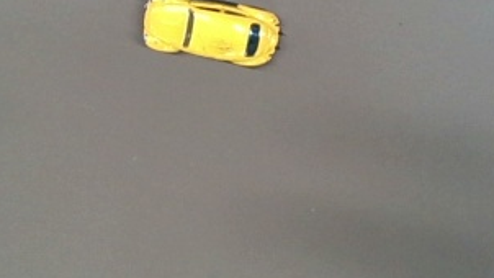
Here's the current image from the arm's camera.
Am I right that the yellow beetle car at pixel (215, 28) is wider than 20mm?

yes

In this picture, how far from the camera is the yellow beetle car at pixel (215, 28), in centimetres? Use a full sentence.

From the viewpoint of this photo, the yellow beetle car at pixel (215, 28) is 47.5cm away.

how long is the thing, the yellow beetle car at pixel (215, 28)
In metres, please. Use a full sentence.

Judging from the image, the yellow beetle car at pixel (215, 28) is about 0.105m long.

